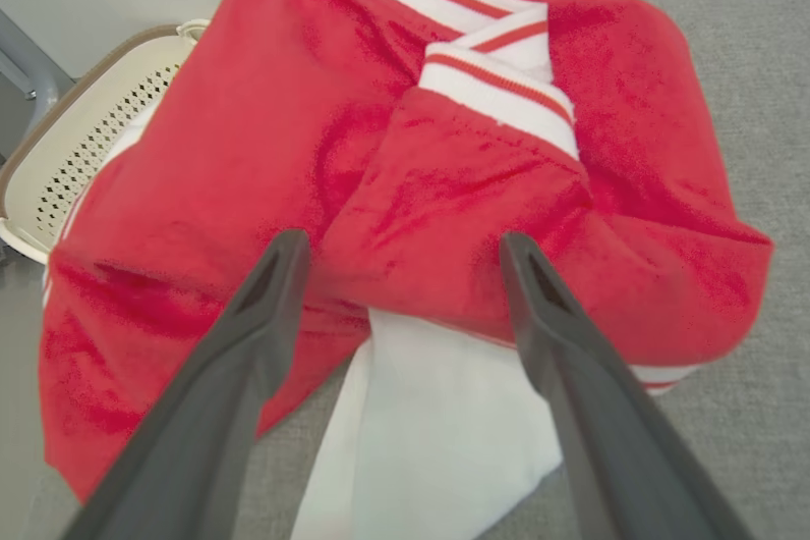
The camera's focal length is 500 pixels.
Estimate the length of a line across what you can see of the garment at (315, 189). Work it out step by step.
Real span: about 19.3 cm
Edges: (61, 237), (709, 116)
Span in pixels = sqrt((709 - 61)^2 + (237 - 116)^2) = 659 px
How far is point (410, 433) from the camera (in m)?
0.126
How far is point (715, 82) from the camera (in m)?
0.182
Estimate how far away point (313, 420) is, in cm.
14.9
